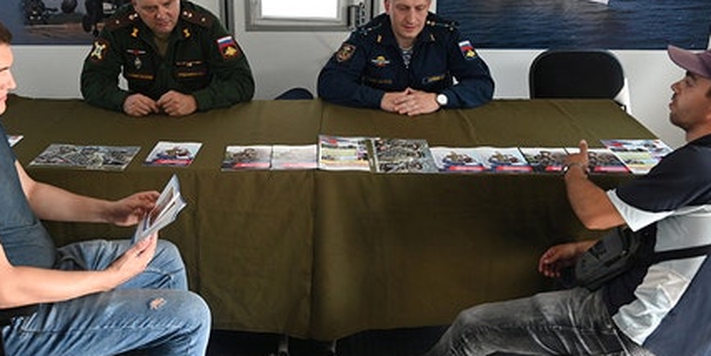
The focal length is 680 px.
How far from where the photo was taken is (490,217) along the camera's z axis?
2.14m

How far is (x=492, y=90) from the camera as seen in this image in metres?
2.77

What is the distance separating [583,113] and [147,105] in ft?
5.55

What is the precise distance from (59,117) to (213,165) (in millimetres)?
830

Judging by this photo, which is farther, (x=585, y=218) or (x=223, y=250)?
(x=223, y=250)

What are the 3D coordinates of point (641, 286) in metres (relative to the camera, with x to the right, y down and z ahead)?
(0.69, 0.26, 1.70)

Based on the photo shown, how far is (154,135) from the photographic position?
2.35 m

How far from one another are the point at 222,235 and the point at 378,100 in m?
0.88

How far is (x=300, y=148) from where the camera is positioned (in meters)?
2.27

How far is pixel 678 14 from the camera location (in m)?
4.05

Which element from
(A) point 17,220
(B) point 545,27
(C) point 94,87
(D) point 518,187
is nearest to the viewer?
(A) point 17,220

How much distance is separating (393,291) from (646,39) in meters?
2.74

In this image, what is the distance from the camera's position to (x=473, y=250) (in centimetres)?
219

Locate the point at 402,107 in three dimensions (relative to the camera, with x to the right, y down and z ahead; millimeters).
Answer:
(178, -273, 2628)

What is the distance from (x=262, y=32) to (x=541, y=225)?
2392mm

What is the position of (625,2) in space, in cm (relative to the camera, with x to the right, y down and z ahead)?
(156, -102, 402)

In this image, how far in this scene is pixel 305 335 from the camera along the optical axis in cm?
228

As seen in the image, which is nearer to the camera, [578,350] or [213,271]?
[578,350]

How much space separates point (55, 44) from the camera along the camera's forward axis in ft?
13.1

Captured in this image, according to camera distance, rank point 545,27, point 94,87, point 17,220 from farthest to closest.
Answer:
point 545,27, point 94,87, point 17,220

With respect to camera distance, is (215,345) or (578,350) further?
(215,345)

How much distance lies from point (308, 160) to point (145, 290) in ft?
2.17

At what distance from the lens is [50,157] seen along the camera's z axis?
214 centimetres
